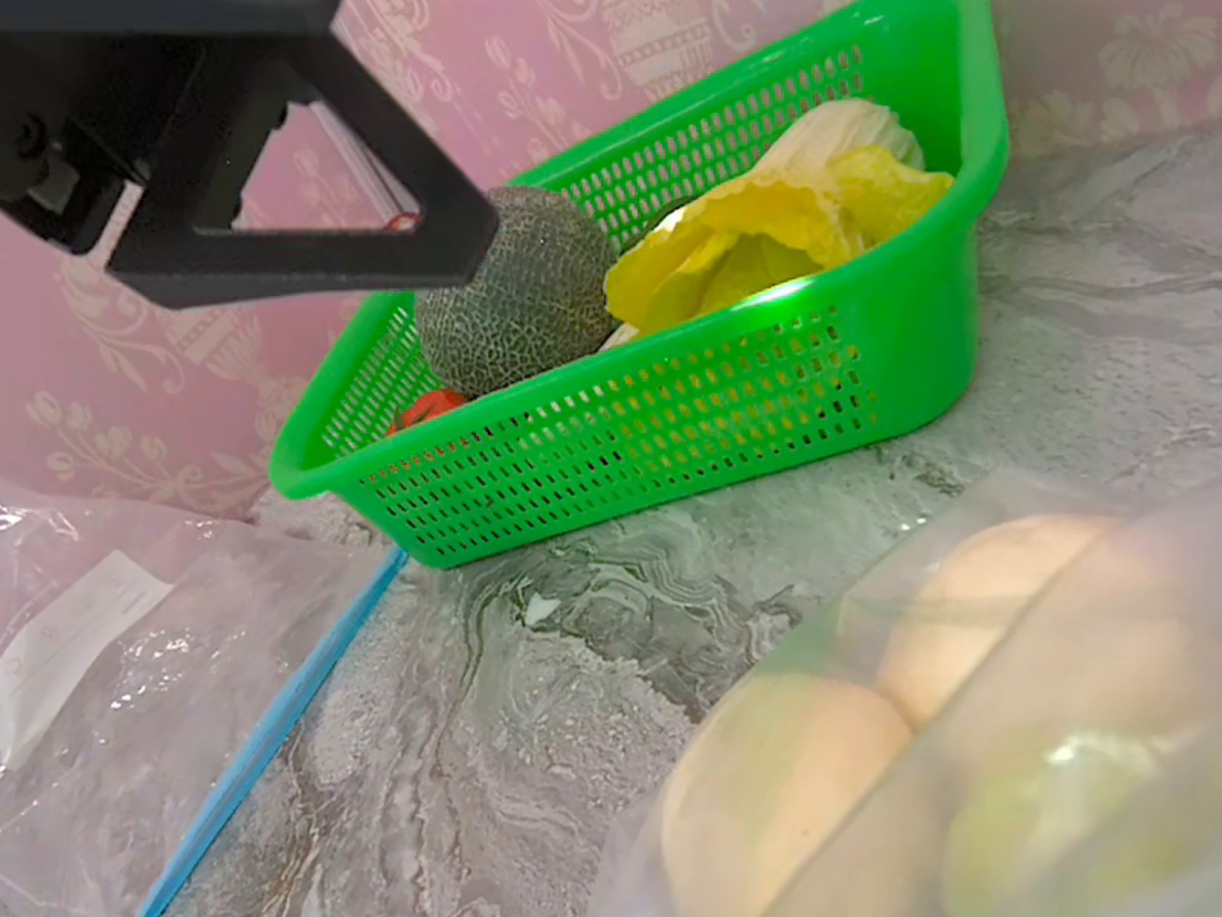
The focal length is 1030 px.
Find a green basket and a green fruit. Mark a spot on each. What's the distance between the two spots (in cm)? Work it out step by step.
Green basket: pixel (839, 362), depth ≈ 40.6 cm
Green fruit: pixel (524, 318), depth ≈ 53.7 cm
Gap across the image ≈ 13.7 cm
Depth gap = 53.7 - 40.6 = 13.1 cm
Distance = √(gap across the image² + depth gap²) = √(13.7² + 13.1²) = 19.0 cm
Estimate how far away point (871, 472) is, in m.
0.440
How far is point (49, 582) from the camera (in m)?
0.619
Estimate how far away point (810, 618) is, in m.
0.398
